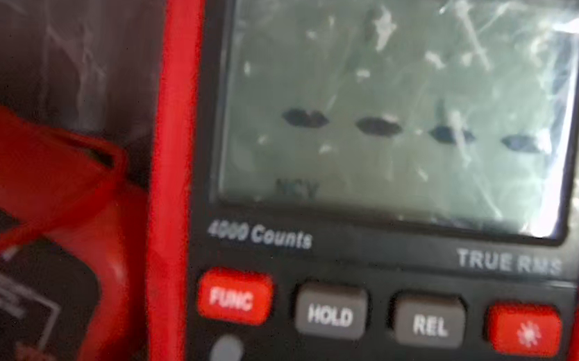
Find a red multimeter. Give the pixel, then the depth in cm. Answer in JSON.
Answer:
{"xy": [388, 116], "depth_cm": 7.0}

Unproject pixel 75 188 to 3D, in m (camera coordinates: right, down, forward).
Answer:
(-0.042, 0.000, 0.106)

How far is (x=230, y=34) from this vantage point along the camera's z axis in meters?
0.071

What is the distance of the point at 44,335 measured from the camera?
0.107 m

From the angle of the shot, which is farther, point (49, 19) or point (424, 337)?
point (49, 19)

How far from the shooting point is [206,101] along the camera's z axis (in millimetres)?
74

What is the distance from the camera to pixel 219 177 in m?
0.076

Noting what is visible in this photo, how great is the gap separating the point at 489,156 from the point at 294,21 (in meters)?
0.036

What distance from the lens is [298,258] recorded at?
76 mm

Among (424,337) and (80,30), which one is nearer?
(424,337)

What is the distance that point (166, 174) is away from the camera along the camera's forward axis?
0.254ft

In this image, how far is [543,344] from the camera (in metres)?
0.072

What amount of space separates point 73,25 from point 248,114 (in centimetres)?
8.0

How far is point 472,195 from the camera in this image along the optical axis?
70 millimetres

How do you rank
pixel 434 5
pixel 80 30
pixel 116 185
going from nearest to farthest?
pixel 434 5, pixel 116 185, pixel 80 30

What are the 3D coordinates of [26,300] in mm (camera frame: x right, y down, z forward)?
(-49, 20, 106)

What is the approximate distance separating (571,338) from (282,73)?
0.197ft

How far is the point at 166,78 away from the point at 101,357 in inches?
2.31
